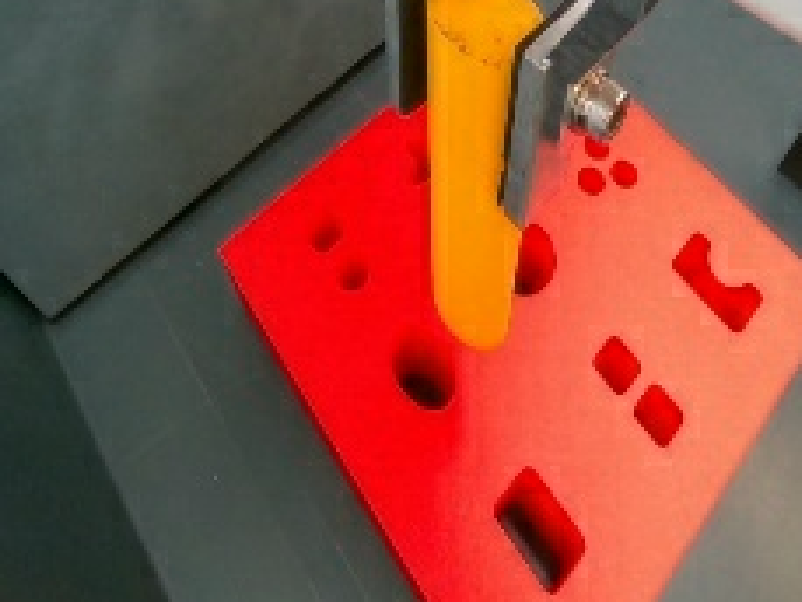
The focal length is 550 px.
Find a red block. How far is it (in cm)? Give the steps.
Location: (544, 491)
Edge pixels: (368, 510), (705, 173)
Size in the image = √((705 − 368)² + (510 − 173)²) = 477 px
Actual size ≈ 22.9 cm
Depth = focal length × actual size ÷ size in the image = 550 × 22.9 ÷ 477 = 26.4 cm
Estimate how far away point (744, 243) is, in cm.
29.4
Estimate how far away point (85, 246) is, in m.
0.322
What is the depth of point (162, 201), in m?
0.342
